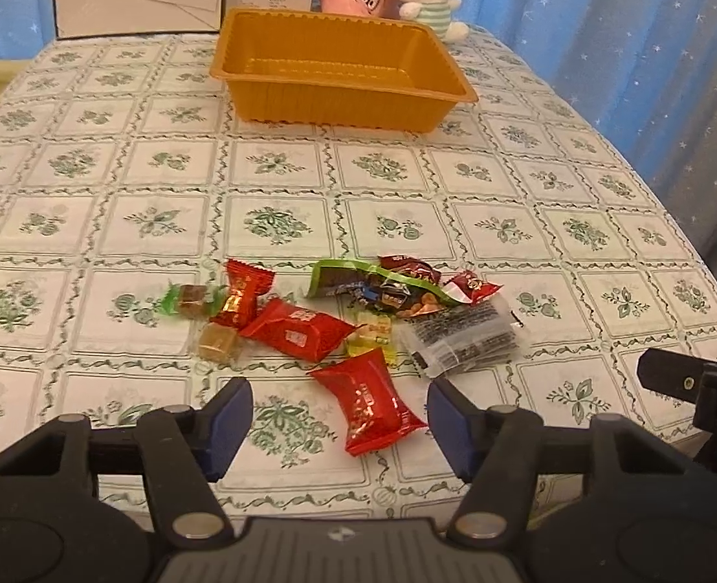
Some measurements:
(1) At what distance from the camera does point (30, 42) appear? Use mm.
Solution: 944
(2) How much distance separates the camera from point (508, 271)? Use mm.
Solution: 393
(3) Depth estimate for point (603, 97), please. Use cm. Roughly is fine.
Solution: 96
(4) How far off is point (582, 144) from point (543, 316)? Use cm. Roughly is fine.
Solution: 34
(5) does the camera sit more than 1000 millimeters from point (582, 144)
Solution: no
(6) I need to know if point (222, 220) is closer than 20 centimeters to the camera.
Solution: no
